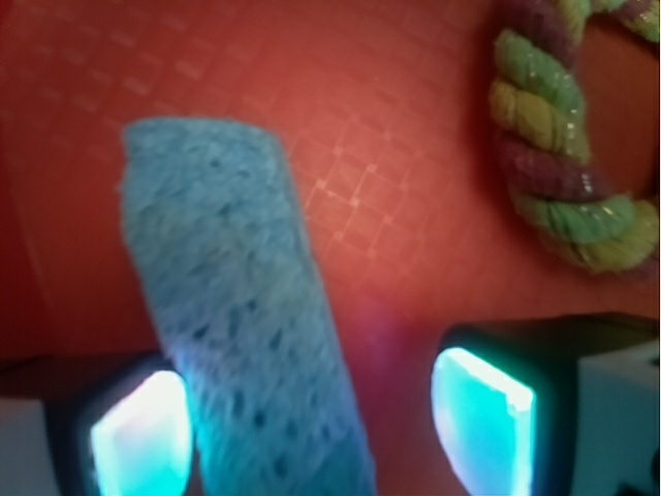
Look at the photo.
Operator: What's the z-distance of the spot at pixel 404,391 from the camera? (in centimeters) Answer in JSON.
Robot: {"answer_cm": 7.5}
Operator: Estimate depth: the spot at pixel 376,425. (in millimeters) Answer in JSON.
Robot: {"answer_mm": 74}
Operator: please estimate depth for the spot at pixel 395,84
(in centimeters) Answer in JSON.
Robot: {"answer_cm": 7.4}
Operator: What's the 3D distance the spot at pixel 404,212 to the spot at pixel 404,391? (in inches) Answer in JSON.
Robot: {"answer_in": 1.6}
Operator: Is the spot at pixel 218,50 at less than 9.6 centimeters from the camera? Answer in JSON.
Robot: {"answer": true}
